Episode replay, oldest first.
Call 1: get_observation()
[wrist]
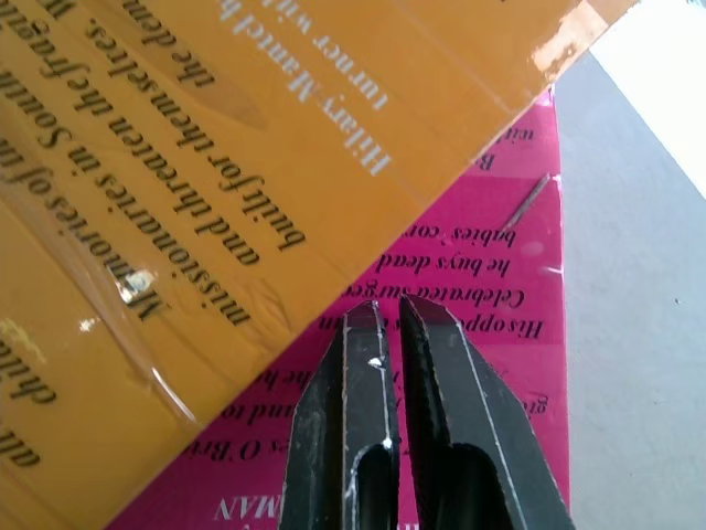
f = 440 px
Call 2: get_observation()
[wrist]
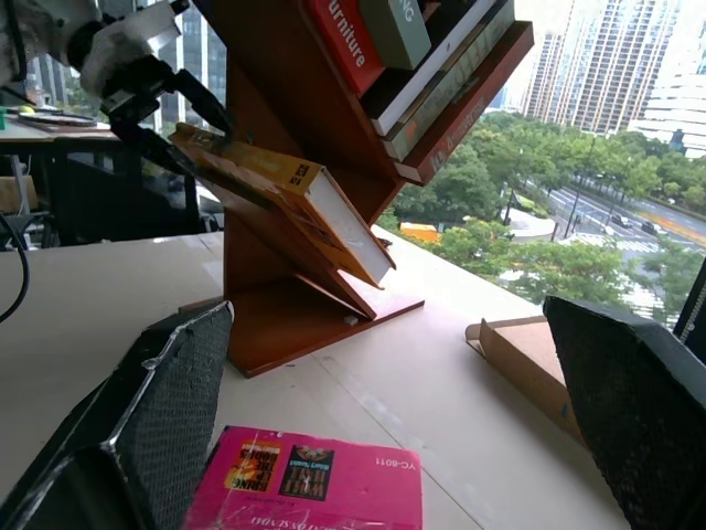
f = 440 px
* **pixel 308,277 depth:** 0.620 metres
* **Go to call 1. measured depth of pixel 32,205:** 0.074 metres
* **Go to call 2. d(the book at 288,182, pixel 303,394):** 0.198 metres
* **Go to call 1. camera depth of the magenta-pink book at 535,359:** 0.108 metres
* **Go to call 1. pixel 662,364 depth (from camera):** 0.131 metres
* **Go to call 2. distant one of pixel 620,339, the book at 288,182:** the book at 288,182
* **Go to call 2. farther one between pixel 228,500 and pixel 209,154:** pixel 209,154
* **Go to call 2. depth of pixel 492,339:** 0.480 metres
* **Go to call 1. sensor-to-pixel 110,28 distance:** 0.080 metres
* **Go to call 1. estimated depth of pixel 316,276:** 0.075 metres
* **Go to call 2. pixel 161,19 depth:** 0.358 metres
